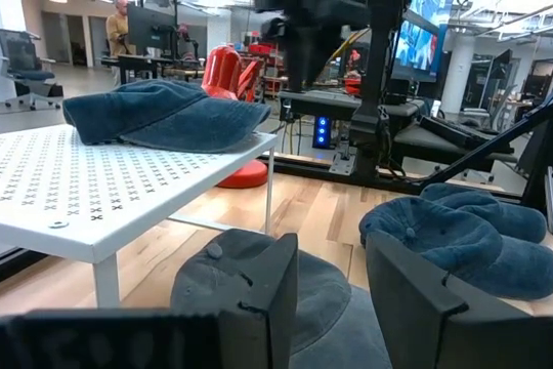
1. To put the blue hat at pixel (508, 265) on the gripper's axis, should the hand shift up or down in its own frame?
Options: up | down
down
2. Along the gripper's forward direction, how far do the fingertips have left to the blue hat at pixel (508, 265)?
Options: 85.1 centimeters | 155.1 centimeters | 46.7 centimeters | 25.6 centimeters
25.6 centimeters
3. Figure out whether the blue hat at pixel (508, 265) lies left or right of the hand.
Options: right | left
right
